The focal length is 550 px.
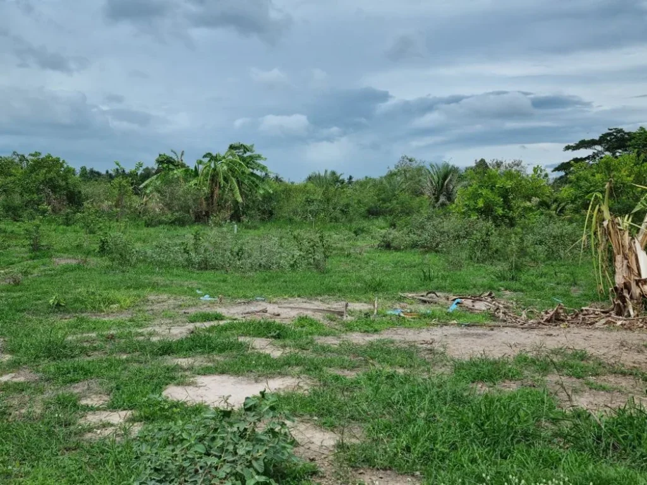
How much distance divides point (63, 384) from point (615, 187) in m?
14.7

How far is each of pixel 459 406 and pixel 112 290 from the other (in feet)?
23.0

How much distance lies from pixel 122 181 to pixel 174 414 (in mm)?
21951

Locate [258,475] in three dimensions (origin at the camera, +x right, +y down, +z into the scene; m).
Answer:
(-0.34, 1.22, 2.88)

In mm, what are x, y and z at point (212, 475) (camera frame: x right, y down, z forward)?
(-586, 1235, 2916)

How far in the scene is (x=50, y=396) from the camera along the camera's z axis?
4.61 meters

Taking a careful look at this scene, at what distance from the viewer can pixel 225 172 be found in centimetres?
2302

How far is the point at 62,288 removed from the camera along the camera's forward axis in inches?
377

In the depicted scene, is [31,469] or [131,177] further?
[131,177]

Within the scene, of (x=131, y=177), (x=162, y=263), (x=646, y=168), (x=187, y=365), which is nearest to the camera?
(x=187, y=365)

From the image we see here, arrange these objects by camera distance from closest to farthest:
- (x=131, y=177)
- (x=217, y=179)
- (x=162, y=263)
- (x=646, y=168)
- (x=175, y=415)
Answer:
(x=175, y=415) < (x=162, y=263) < (x=646, y=168) < (x=217, y=179) < (x=131, y=177)

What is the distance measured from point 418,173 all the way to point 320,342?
2982 cm

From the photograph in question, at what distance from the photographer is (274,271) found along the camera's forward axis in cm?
1223

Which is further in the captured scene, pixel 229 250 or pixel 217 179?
pixel 217 179

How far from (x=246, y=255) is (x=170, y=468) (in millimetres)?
9969

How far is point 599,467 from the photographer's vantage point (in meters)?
3.09

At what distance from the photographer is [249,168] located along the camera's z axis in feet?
81.7

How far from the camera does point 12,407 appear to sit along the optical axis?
438cm

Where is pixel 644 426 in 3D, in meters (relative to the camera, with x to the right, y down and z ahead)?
(2.03, 1.16, 3.48)

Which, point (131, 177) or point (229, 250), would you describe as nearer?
point (229, 250)

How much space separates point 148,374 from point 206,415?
211cm

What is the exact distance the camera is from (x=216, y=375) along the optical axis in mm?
5113

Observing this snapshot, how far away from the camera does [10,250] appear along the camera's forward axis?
1439 cm
